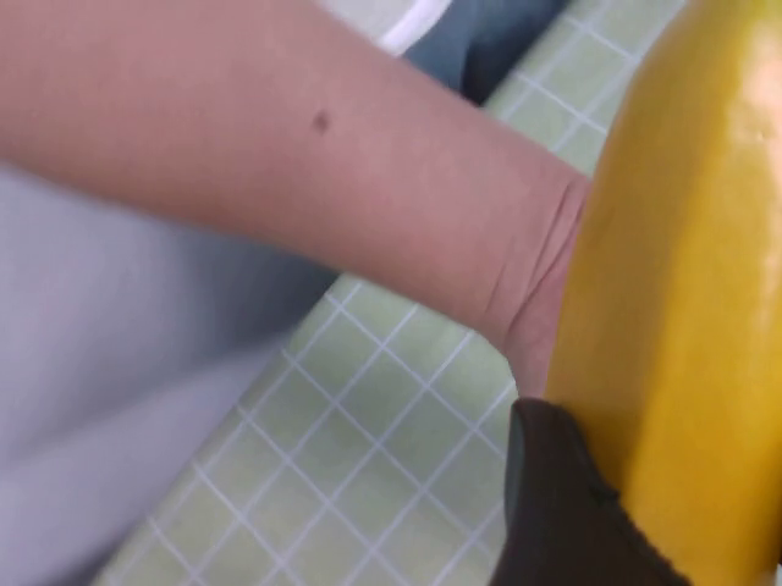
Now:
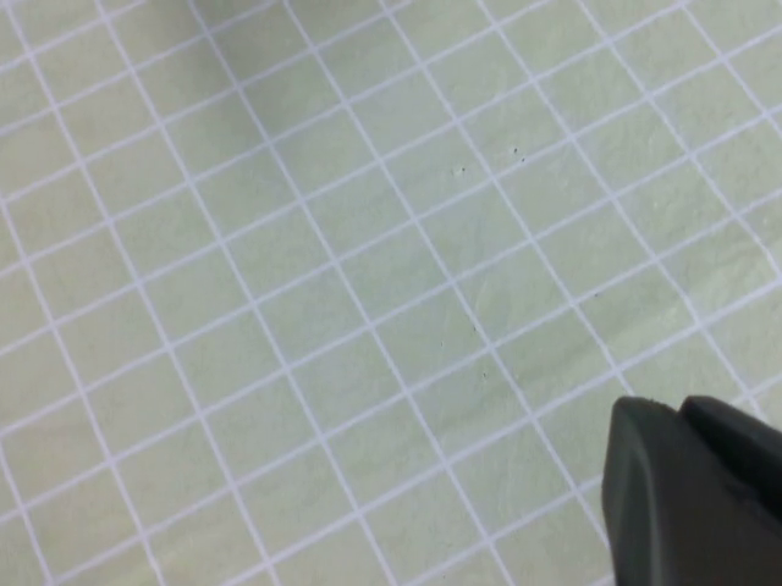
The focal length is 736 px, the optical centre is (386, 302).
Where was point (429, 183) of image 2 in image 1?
out of view
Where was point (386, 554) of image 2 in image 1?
out of view
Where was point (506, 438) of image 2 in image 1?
out of view
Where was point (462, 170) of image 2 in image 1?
out of view
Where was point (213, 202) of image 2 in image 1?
out of view
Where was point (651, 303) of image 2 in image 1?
out of view
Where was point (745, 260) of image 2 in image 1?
out of view
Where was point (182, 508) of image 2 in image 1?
out of view
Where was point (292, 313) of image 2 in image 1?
out of view
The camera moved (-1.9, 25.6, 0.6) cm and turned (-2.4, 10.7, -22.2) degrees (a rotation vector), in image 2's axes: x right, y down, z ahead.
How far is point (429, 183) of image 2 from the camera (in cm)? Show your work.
Match in image 1: out of view, so can't triangulate
Depth ≈ 35.3 cm
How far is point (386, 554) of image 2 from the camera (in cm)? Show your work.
Match in image 1: out of view, so can't triangulate
Depth ≈ 31.2 cm
